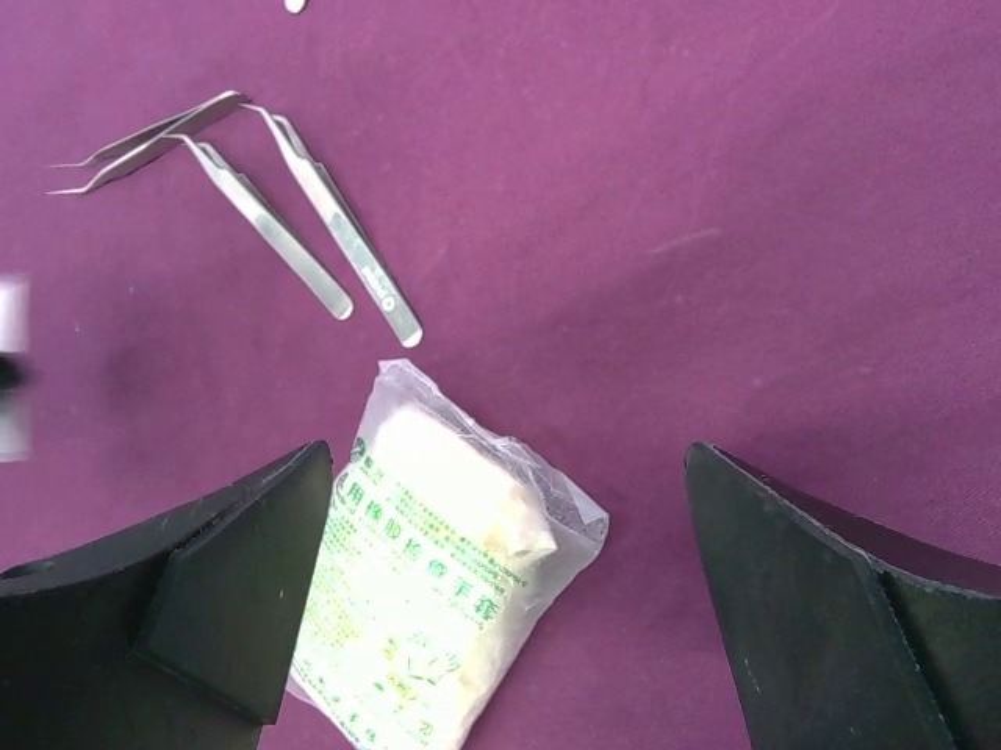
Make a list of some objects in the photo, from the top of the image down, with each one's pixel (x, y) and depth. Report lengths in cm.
1. silver metal tweezers: [124, 157], 27.4 cm
2. silver metal tweezers: [233, 185], 24.2 cm
3. silver metal tweezers: [321, 191], 22.4 cm
4. clear plastic packet: [446, 539], 17.7 cm

